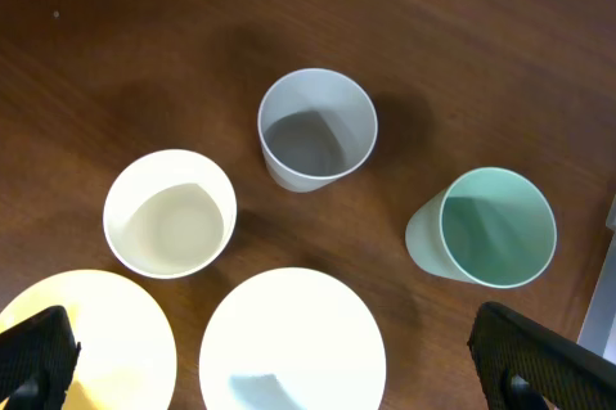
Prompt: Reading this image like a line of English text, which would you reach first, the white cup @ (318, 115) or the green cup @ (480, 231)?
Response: the white cup

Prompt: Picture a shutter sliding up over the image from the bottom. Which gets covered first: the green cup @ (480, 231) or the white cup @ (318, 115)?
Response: the green cup

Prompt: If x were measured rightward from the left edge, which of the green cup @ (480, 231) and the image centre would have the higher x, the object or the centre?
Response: the object

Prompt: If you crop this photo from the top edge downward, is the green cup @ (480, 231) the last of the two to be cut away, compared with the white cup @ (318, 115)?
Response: yes

